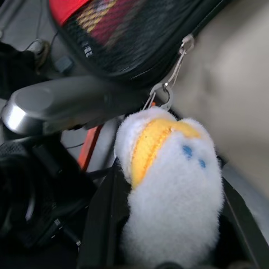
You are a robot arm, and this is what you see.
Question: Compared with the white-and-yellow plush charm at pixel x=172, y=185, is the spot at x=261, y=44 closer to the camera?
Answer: No

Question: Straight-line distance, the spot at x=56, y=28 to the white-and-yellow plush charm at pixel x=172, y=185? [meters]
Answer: 0.179m

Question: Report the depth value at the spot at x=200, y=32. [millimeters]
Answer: 145mm

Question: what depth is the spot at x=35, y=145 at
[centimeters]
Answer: 29.2cm

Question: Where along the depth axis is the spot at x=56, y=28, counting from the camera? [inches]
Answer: 7.3in

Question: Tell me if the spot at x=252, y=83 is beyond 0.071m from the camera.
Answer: Yes

